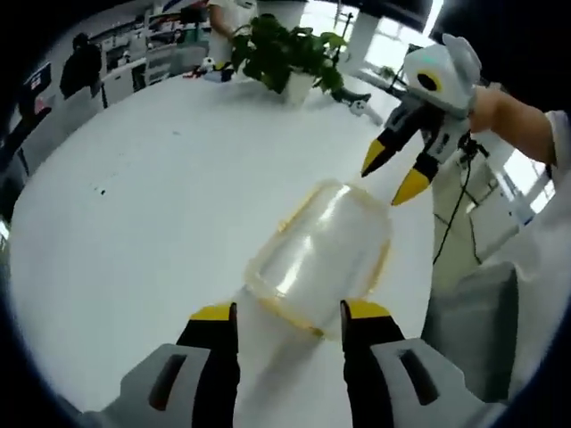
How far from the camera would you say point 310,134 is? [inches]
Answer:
17.0 inches
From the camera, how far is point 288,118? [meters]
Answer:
0.462 meters
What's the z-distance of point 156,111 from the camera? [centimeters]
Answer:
39.4 centimeters
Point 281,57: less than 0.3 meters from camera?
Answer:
no
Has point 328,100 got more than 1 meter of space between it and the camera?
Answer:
no
